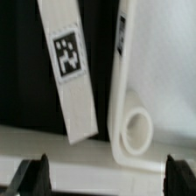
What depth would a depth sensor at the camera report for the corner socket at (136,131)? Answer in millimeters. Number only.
167
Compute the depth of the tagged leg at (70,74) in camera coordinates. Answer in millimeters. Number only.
130
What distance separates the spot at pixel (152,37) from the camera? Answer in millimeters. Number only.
157
